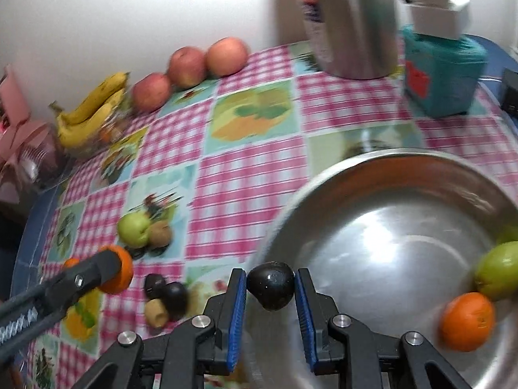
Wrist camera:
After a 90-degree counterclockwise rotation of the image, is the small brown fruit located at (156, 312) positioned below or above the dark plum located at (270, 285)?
below
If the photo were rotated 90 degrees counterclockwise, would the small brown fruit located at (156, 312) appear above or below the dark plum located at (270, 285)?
below
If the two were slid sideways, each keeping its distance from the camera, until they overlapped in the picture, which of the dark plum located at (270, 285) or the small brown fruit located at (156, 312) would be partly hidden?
the small brown fruit
